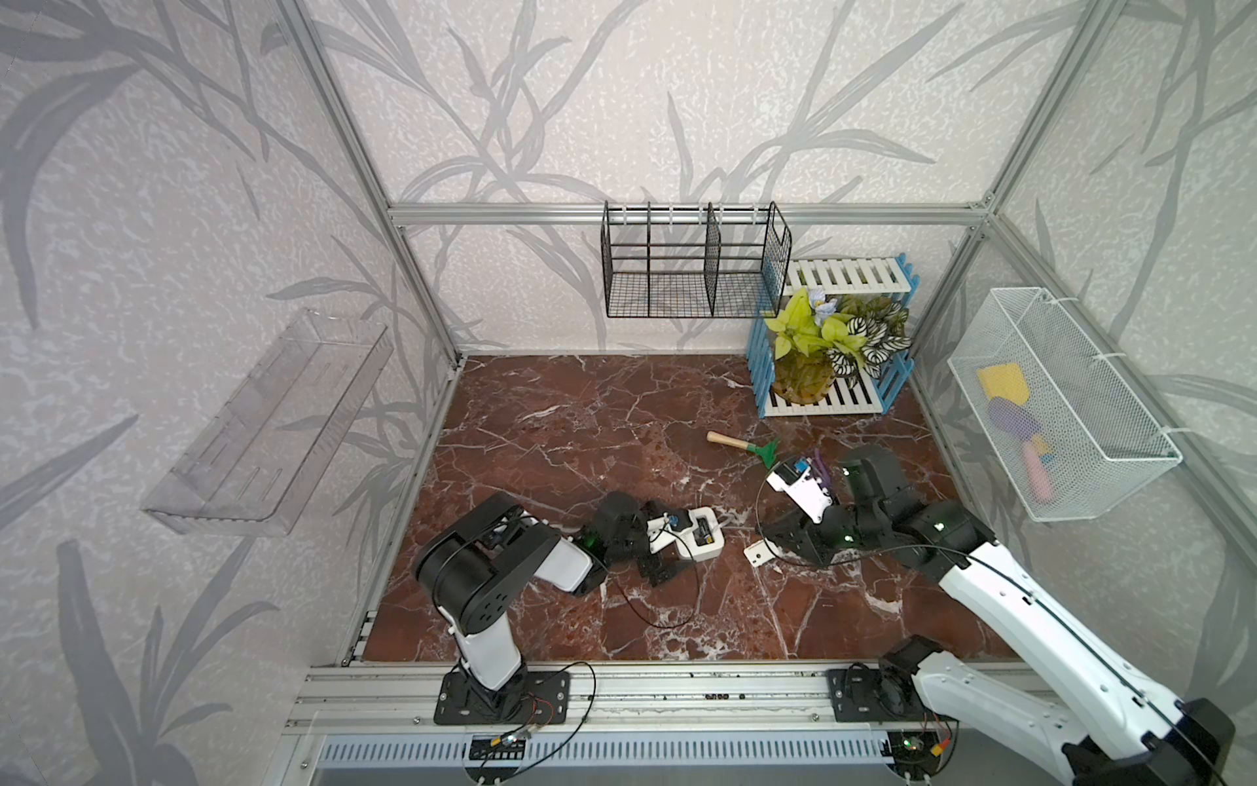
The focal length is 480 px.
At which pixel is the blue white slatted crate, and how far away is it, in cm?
(872, 392), 112.9 cm
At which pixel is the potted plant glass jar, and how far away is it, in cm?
(821, 341), 92.1 cm
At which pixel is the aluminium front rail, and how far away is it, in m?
(603, 695), 0.766 m
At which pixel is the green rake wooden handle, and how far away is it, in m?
(768, 450), 1.042 m
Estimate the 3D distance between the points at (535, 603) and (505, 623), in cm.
29.2
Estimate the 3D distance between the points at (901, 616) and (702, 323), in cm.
74.6
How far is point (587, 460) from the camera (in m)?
1.035
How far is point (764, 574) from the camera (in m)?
0.880
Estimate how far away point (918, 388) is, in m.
1.219
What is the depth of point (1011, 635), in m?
0.467
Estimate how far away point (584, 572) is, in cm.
67.9
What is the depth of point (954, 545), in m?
0.502
